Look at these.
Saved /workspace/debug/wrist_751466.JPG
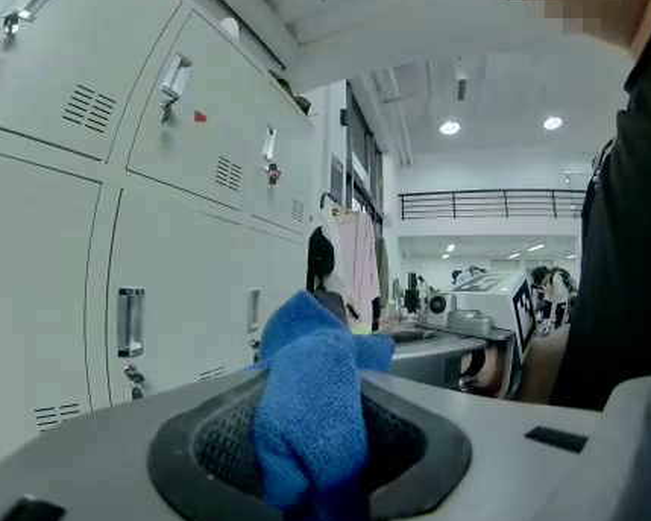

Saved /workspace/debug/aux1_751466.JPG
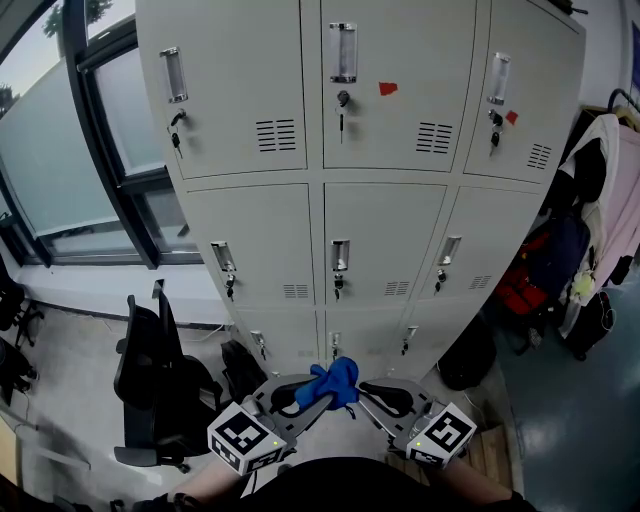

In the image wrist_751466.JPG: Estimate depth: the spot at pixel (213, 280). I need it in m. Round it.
0.4
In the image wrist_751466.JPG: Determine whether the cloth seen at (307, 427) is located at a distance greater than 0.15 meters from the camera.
nope
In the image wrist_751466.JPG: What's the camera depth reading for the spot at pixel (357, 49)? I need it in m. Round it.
1.2
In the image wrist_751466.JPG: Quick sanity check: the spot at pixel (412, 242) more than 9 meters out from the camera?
nope
